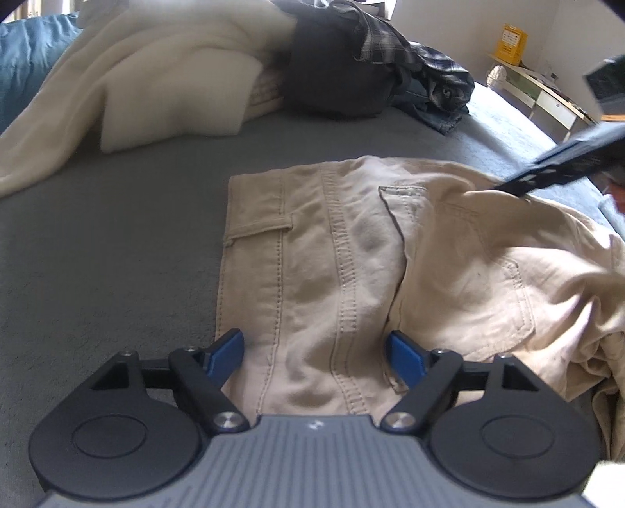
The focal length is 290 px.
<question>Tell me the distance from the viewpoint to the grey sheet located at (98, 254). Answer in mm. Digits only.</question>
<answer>157</answer>
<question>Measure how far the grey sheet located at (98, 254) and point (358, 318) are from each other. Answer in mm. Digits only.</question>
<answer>169</answer>
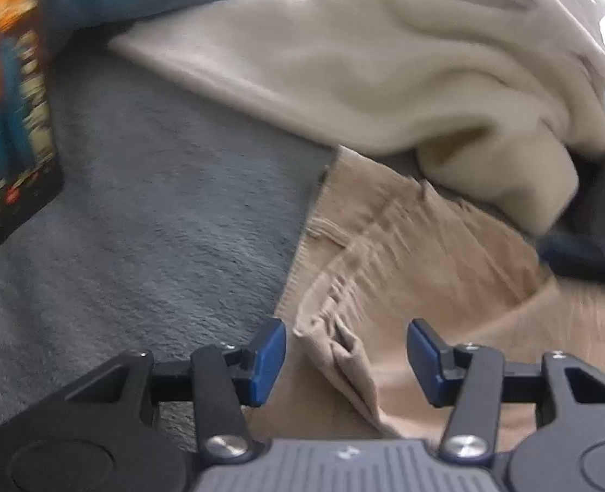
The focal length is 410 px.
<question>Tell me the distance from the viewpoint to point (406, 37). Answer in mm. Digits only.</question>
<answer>335</answer>
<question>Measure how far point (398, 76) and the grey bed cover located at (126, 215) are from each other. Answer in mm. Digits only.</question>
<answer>246</answer>
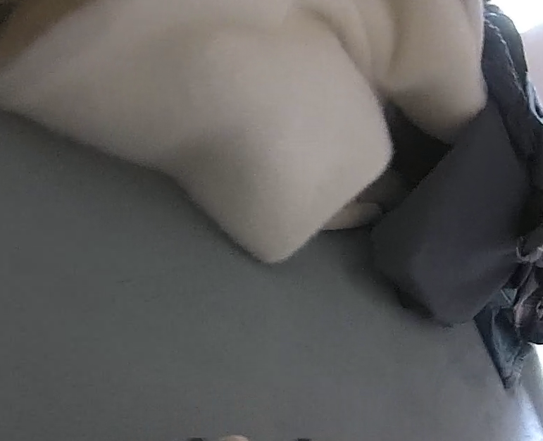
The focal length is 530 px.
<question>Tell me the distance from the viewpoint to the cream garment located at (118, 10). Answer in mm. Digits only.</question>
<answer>156</answer>
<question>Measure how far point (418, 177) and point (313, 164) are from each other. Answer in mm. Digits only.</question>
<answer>104</answer>
